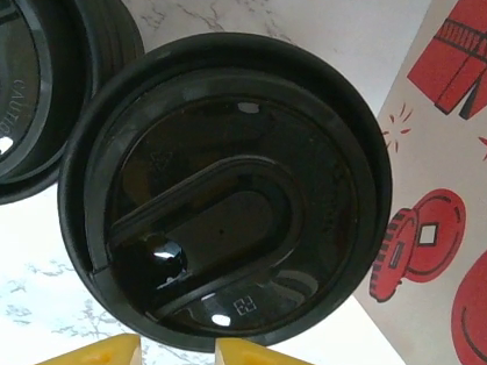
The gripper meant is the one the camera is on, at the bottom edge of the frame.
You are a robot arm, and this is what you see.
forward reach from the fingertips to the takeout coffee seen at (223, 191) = 27 mm
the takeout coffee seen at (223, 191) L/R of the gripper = right
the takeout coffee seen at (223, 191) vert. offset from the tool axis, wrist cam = up 25 mm
